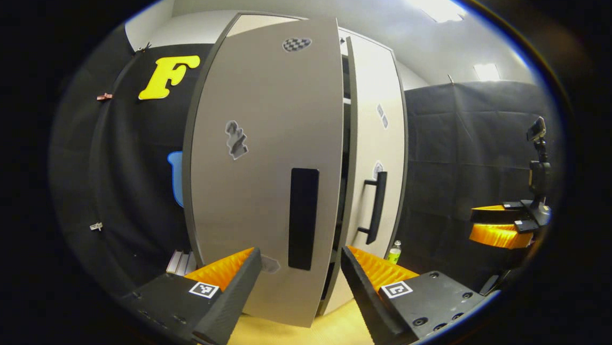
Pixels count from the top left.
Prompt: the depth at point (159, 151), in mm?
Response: Point (159, 151) sits about 573 millimeters away.

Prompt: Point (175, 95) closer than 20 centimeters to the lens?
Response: no

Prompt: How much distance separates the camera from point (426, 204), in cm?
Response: 89.3 centimeters, roughly.

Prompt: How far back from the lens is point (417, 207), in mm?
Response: 943 millimeters from the camera.

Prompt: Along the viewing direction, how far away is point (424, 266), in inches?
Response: Around 29.8 inches.

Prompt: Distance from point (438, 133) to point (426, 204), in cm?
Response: Around 53.4 centimeters.

